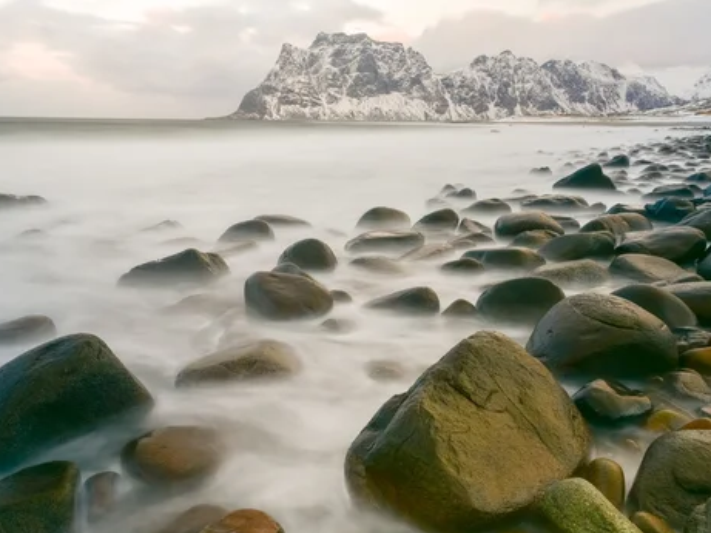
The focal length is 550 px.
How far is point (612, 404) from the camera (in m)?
2.584
